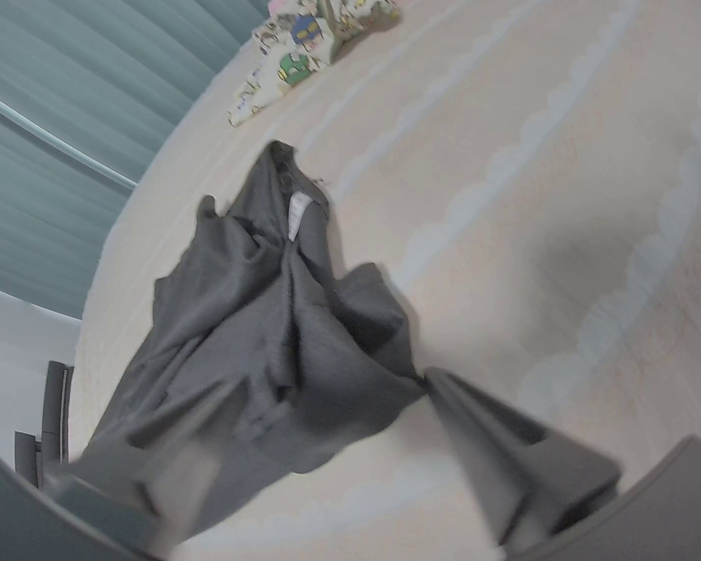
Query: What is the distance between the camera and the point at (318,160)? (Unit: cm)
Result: 18.5
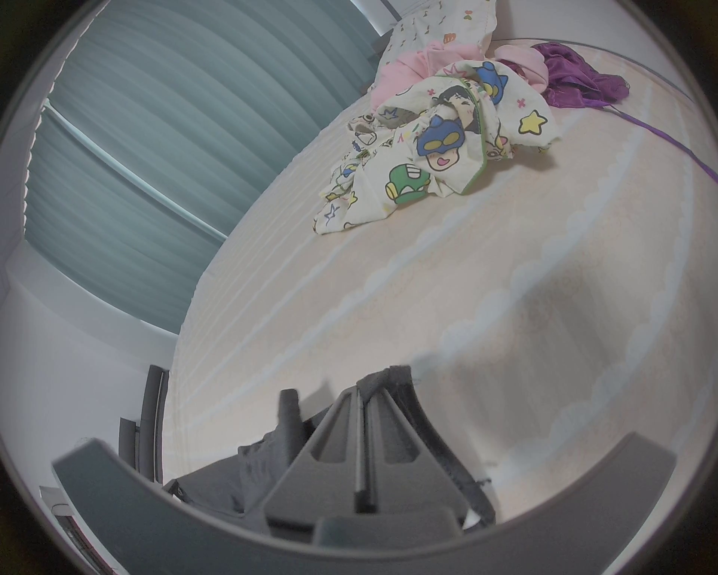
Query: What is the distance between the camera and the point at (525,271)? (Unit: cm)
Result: 9.8
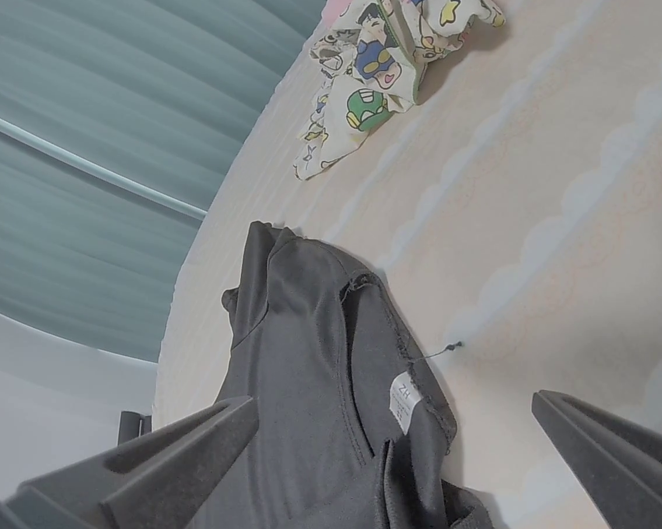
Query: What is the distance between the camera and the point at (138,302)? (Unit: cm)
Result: 196.5
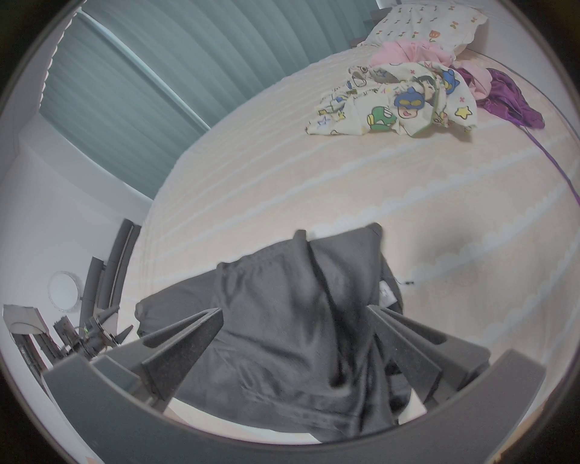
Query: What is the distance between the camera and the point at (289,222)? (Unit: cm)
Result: 20.9
